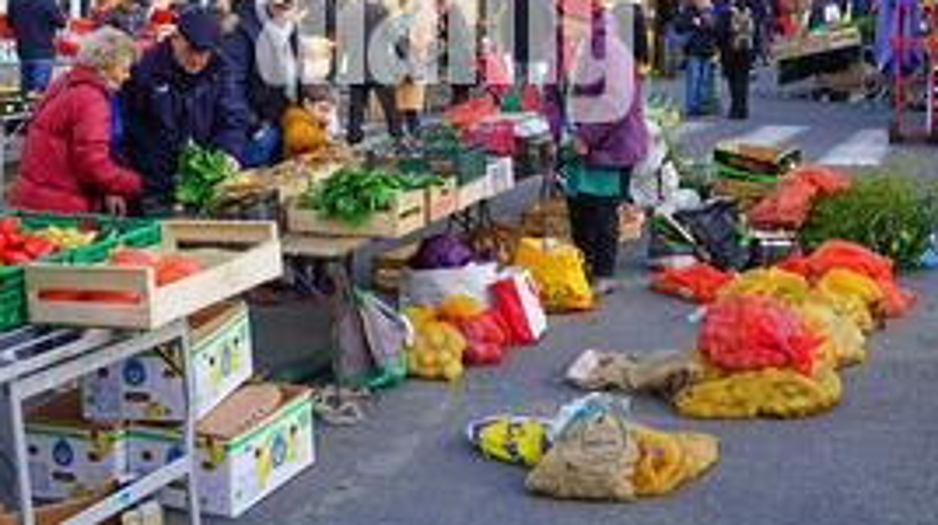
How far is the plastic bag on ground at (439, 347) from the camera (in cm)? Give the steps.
Edge pixels: (435, 321), (435, 380)
Actual size ~ 28.6 cm
Size in pixels = 380 - 321 = 59 px
Focal length ~ 1300 px
Depth = focal length * actual size / size in pixels = 1300 * 28.6 / 59 = 630.2 cm
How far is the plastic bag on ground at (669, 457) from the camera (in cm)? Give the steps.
Edge pixels: (634, 461), (717, 461)
Actual size ~ 31.1 cm
Size in pixels = 717 - 634 = 83 px
Depth = focal length * actual size / size in pixels = 1300 * 31.1 / 83 = 487.1 cm
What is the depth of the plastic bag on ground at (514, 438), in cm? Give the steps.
Edge pixels: (466, 431), (550, 445)
Actual size ~ 33.1 cm
Size in pixels = sqrt((550 - 466)**2 + (445 - 431)**2) = 85 px
Depth = focal length * actual size / size in pixels = 1300 * 33.1 / 85 = 506.2 cm
